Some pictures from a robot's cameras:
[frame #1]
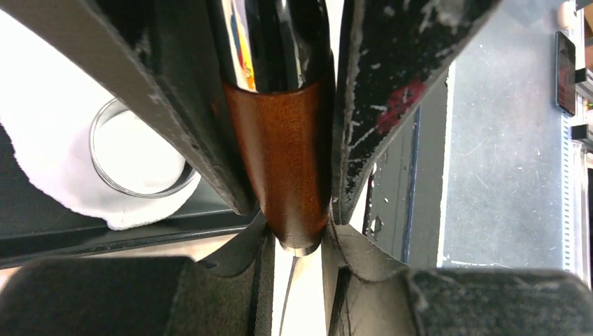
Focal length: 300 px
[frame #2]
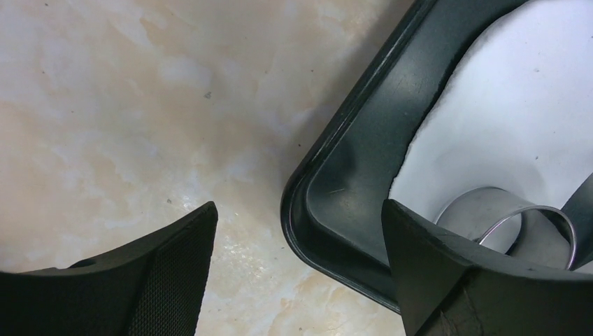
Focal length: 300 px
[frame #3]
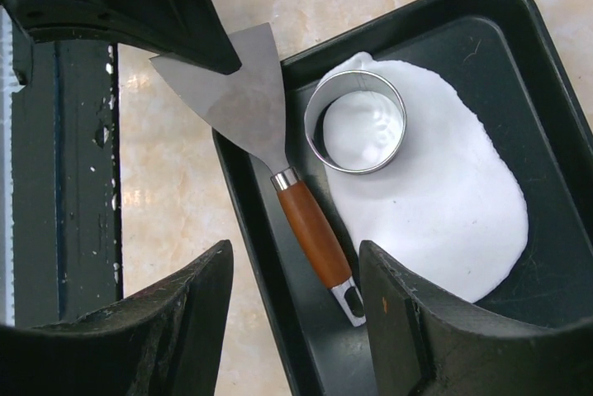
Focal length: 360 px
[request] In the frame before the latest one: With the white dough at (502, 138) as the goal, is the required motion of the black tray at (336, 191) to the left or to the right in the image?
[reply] right
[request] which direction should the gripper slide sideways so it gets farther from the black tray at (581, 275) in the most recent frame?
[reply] left
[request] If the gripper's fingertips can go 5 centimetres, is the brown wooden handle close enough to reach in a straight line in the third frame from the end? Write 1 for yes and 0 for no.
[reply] 0
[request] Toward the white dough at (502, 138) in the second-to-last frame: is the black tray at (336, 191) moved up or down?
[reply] up
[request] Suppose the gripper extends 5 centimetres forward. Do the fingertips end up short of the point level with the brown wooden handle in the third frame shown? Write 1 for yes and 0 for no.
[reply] 1
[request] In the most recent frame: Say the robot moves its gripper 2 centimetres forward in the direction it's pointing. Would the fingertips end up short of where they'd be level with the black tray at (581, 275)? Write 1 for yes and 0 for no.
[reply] 1
